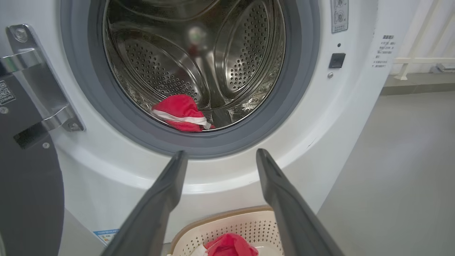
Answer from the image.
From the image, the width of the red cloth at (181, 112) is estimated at 7.3 cm.
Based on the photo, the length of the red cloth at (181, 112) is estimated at 11.3 cm.
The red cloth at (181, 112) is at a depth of 36.0 cm.
